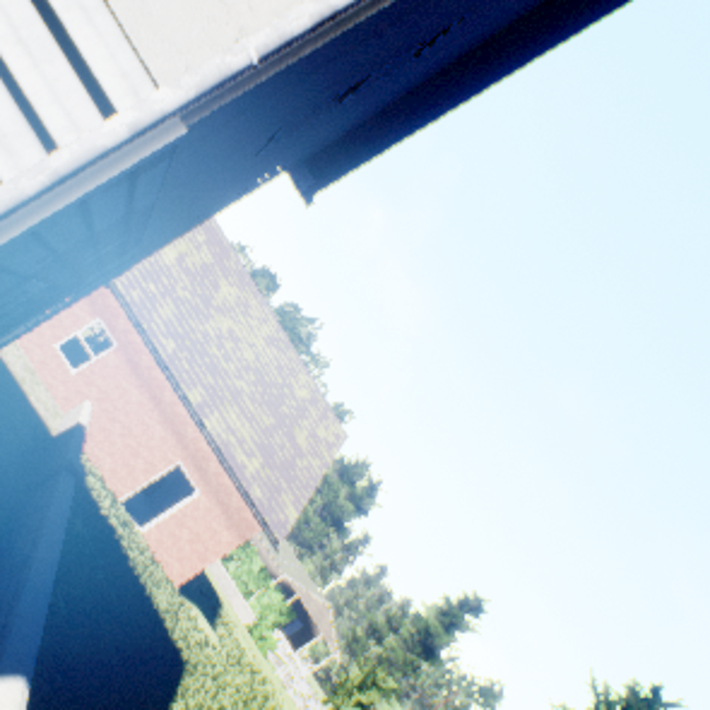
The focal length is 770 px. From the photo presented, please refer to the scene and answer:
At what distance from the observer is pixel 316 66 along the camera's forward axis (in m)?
3.44

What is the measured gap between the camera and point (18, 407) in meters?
15.5

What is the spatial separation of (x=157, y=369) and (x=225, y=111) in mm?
19997

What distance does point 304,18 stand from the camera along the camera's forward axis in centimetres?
283

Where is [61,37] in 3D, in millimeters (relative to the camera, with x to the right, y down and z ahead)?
(-1093, -1182, 2682)

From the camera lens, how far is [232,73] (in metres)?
2.77

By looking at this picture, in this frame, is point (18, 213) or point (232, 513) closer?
point (18, 213)

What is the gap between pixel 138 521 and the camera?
79.6 feet

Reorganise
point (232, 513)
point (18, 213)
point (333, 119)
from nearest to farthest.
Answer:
point (18, 213) < point (333, 119) < point (232, 513)

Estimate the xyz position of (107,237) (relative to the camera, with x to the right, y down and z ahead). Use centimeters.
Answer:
(-168, -80, 496)

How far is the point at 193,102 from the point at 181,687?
47.1 feet

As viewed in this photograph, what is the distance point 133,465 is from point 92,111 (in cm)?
2073

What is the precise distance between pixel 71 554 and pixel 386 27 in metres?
11.4

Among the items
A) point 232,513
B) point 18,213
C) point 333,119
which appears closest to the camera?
point 18,213

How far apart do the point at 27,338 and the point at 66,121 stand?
20190mm

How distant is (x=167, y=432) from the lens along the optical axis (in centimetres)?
2245

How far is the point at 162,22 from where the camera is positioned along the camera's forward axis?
2.79m

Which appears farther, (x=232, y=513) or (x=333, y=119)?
(x=232, y=513)

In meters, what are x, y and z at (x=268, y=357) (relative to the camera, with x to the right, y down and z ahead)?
(-3.21, 0.07, 27.01)

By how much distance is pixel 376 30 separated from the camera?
11.6 feet

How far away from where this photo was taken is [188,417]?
74.3 feet

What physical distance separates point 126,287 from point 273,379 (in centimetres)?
681
